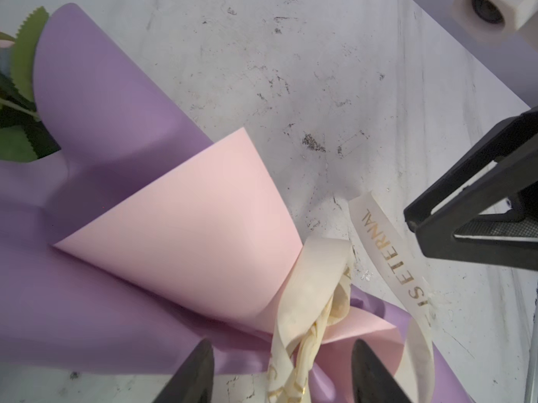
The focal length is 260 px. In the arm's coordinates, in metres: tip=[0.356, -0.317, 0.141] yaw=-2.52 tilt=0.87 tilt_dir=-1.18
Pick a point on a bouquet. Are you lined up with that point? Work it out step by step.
Bouquet: pixel (113, 248)
Where the gripper would land, going straight down: (261, 346)
Error right in the picture ≈ -0.071 m
Error up in the picture ≈ 0.041 m
Picture right, in the arm's axes = (cos(yaw), sin(yaw)) = (cos(-2.52), sin(-2.52)) = (-0.813, -0.582)
Picture up, in the arm's axes = (-sin(yaw), cos(yaw)) = (0.582, -0.813)
Move = error right * picture right + error up * picture up = -0.071 * (-0.813, -0.582) + 0.041 * (0.582, -0.813) = (0.082, 0.008) m
Target = tip + move = (0.356, -0.317) + (0.082, 0.008) = (0.438, -0.309) m
Distance to move = sqrt(0.082^2 + 0.008^2) = 0.082 m
Lined up (within 0.02 m)? 0.082 >= 0.02, so no
